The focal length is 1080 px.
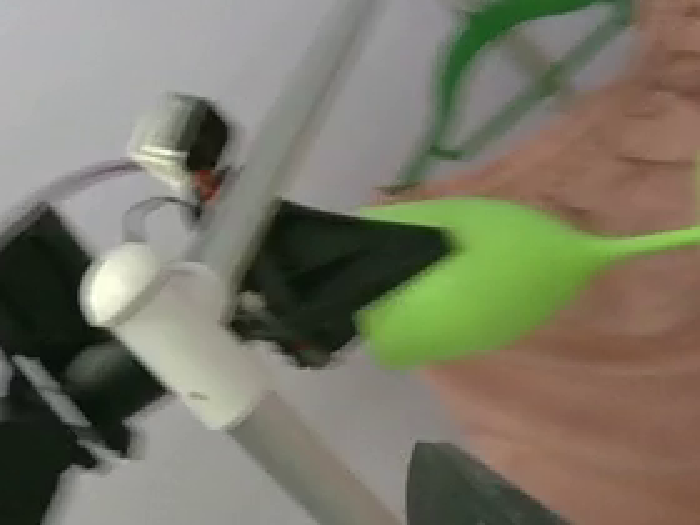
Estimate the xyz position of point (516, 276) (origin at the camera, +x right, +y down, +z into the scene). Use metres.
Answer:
(0.075, 0.007, 0.520)

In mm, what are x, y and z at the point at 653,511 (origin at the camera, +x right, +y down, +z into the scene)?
(226, 190, 852)

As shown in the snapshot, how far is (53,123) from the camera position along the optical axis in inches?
32.23

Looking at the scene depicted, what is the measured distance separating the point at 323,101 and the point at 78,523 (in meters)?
0.503

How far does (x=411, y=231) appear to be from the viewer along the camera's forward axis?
526 mm

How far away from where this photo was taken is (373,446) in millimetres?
913

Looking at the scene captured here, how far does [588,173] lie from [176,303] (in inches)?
18.61

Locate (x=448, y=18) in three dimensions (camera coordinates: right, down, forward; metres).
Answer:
(0.073, -0.191, 0.886)

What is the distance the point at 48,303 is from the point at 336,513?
0.775 feet

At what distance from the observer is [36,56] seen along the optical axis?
2.658ft

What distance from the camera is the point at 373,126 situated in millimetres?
878

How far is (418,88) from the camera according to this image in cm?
88.5

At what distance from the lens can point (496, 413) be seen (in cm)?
84.4

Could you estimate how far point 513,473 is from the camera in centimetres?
85.6

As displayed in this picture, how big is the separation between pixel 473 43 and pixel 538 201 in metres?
0.115

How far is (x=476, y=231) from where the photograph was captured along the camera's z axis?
52.8 centimetres

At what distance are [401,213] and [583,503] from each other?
1.308 ft
